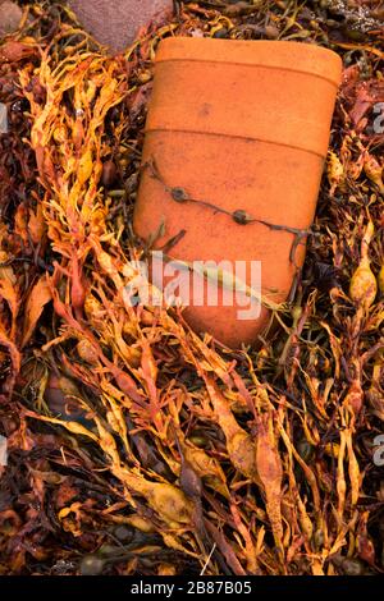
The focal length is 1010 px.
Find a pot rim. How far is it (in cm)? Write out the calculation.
Location: (255, 55)
Edges: (159, 45), (342, 63)
Size in the image = √((342 - 159)² + (63 - 45)²) = 184 px
True size ≈ 13.8 cm
Depth = focal length · true size / size in the image = 1010 · 13.8 / 184 = 75.8 cm
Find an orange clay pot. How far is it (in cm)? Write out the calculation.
Location: (236, 160)
Edges: (218, 339), (248, 42)
Size in the image = √((248 - 218)² + (339 - 42)²) = 299 px
True size ≈ 22.4 cm
Depth = focal length · true size / size in the image = 1010 · 22.4 / 299 = 75.7 cm
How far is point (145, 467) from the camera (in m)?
0.726
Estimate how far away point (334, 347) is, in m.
0.741
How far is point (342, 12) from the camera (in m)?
0.871
